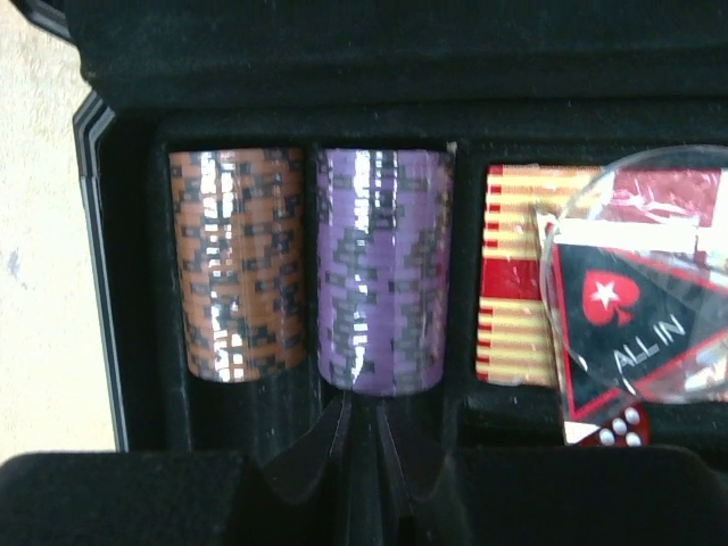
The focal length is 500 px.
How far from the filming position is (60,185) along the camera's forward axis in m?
0.202

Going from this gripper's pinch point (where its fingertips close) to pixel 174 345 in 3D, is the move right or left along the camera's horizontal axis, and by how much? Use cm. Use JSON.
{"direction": "left", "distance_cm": 6.2}

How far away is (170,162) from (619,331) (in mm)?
138

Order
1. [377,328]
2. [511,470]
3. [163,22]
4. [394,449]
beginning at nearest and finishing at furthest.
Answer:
[511,470]
[394,449]
[163,22]
[377,328]

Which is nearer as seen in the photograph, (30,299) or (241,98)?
(241,98)

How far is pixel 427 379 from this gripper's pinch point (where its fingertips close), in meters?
0.020

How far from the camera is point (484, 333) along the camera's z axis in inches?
5.89

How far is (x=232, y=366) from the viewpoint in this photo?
0.489 feet

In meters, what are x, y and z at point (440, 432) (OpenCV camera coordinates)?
(0.026, 0.054, 0.166)

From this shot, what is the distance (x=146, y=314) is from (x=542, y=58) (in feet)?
0.439

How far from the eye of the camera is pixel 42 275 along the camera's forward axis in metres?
0.213

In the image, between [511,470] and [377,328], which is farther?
[377,328]

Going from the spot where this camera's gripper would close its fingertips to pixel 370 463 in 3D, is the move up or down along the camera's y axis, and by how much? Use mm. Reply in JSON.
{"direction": "down", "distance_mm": 31}

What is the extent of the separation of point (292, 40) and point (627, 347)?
0.114 metres

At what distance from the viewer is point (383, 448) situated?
95 mm

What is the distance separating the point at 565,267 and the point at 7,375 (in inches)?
9.71

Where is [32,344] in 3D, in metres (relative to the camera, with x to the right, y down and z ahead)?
(-0.150, 0.032, 0.223)

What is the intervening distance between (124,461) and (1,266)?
9.14 inches

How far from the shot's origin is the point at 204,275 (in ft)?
0.473

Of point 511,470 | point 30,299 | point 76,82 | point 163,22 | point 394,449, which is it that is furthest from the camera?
point 30,299

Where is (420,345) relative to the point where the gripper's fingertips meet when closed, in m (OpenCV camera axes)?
(0.016, -0.017, -0.006)

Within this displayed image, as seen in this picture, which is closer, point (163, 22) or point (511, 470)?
point (511, 470)

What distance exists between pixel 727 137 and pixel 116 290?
0.169 meters

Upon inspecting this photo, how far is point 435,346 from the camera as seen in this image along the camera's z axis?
14.3cm

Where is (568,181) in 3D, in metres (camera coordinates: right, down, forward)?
(0.056, -0.025, 0.133)

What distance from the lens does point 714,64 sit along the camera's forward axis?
9.6 centimetres

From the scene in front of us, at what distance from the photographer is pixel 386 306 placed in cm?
13.5
